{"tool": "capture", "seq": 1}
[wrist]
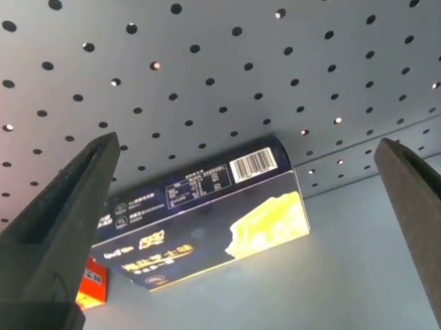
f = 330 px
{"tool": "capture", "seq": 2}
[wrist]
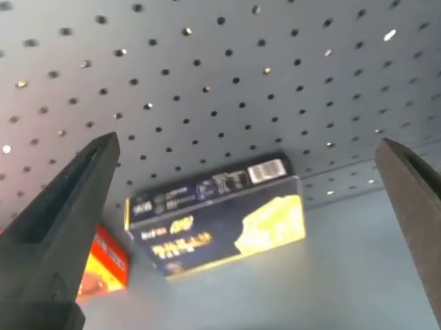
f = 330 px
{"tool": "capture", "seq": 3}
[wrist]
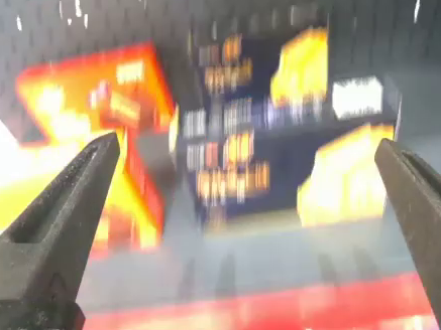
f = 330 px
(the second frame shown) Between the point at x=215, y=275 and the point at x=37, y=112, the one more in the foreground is the point at x=37, y=112.
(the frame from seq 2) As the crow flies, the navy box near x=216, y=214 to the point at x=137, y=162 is 8.7 cm.
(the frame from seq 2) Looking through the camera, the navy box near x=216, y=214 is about 30.7 cm away.
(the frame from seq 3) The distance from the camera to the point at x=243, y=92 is 42.2 cm.
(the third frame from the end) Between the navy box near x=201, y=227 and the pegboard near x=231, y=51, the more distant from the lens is the navy box.
